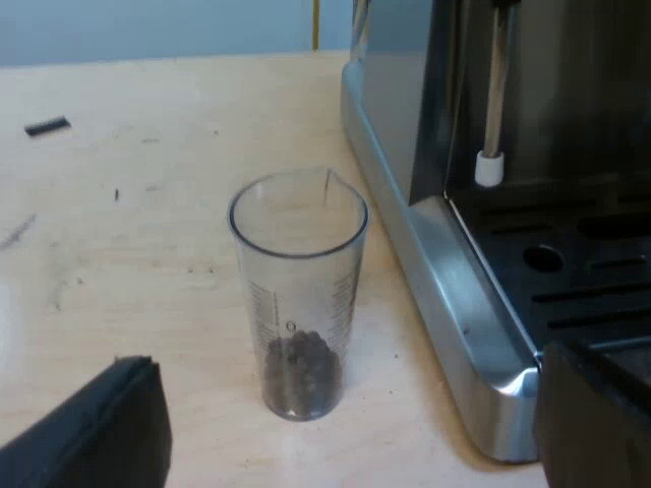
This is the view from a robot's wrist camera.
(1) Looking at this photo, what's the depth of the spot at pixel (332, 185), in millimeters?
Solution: ~247 millimeters.
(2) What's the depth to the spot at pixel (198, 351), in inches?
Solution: ~12.6 inches.
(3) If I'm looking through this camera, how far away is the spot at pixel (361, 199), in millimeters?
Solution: ~236 millimeters.
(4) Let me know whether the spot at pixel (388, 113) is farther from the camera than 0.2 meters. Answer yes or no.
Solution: Yes.
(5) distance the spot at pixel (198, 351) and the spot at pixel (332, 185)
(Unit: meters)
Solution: ~0.127 meters.
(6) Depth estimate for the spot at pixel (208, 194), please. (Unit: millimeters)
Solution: ~418 millimeters.
